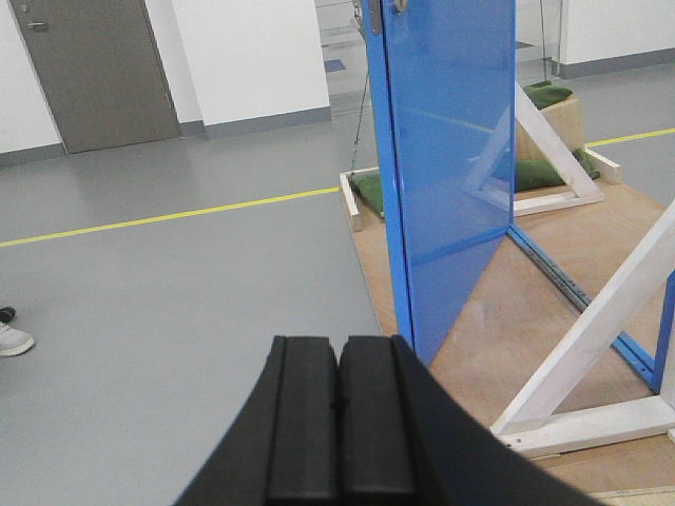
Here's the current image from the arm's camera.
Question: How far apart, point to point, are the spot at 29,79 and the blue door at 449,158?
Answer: ~3.83 meters

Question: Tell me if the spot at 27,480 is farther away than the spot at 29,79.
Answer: No

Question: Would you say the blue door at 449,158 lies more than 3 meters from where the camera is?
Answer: No

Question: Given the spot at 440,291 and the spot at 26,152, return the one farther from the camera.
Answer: The spot at 26,152

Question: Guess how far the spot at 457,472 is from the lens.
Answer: ~0.07 meters

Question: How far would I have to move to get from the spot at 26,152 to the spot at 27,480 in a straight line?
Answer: ~3.59 meters

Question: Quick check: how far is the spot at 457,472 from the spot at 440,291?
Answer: ~1.35 meters

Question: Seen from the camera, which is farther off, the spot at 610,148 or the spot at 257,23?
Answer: The spot at 257,23

